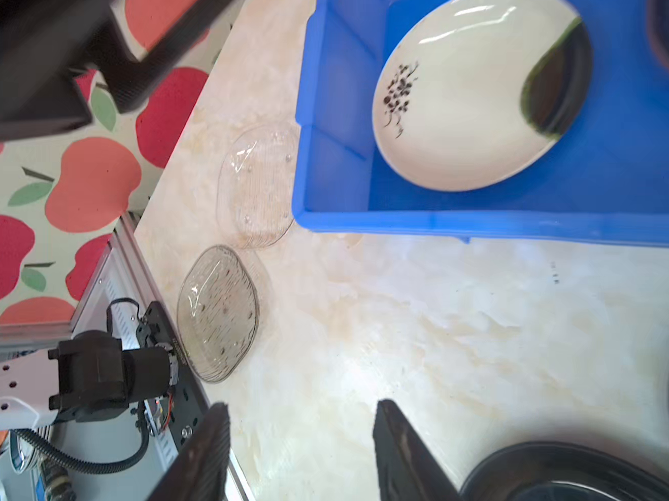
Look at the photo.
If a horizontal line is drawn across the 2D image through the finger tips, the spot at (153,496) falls below it.
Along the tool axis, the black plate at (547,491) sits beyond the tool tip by 5.7 centimetres.
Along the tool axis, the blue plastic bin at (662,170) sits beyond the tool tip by 13.2 centimetres.
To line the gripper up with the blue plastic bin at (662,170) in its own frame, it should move 21.9 centimetres right and 2.3 centimetres up.
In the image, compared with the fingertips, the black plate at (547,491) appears lower.
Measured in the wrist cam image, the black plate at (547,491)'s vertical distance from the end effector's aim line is 14.7 centimetres down.
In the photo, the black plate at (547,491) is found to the right of the gripper.
